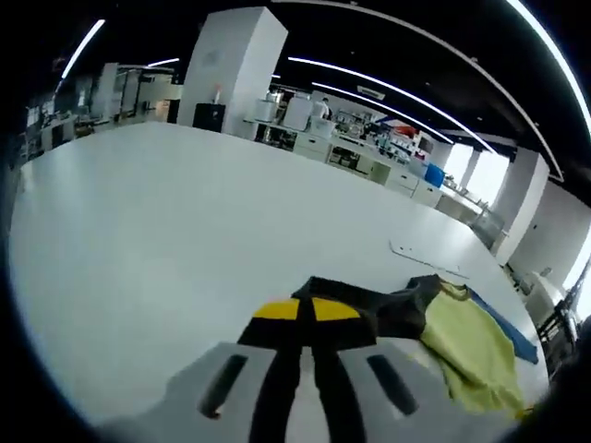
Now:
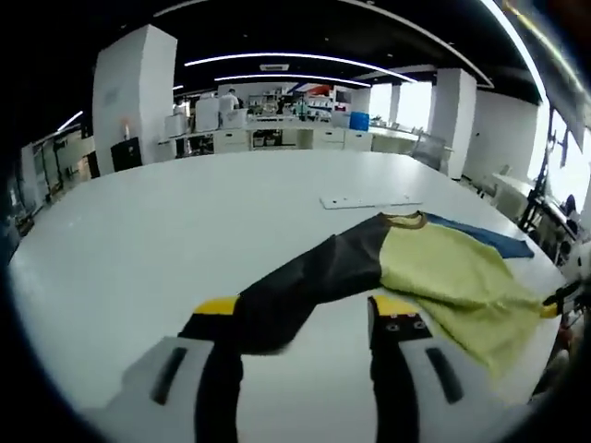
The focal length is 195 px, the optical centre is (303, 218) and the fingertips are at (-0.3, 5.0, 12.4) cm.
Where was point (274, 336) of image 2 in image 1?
[332, 351]
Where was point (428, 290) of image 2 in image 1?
[451, 356]
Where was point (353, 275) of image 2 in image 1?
[401, 321]
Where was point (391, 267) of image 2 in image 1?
[431, 326]
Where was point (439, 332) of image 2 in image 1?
[445, 394]
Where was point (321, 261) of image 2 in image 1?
[380, 300]
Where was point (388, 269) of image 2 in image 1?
[429, 328]
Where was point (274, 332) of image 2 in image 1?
[332, 347]
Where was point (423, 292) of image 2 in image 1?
[446, 356]
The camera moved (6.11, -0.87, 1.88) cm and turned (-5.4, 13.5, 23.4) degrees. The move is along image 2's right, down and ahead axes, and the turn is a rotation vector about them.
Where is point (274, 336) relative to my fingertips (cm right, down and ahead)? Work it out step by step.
Match in image 1: (332, 351)
Lens distortion: too large to triangulate
Estimated depth: about 18.0 cm
Right of the camera: about -3.1 cm
Down from the camera: about 12.7 cm
From the fingertips = (right, down, depth) - fingertips = (-3.1, 12.7, 18.0) - (-0.3, 5.0, 12.4) = (-2.8, 7.7, 5.6) cm
Would the fingertips close on that exact spot? no
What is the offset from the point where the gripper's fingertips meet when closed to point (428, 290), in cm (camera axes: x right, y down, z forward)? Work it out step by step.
Match in image 1: (451, 356)
Lens distortion: too large to triangulate
Estimated depth: about 22.5 cm
Right of the camera: about 18.1 cm
Down from the camera: about 10.4 cm
From the fingertips = (right, down, depth) - fingertips = (18.1, 10.4, 22.5) - (-0.3, 5.0, 12.4) = (18.4, 5.4, 10.1) cm
Would the fingertips close on that exact spot? no
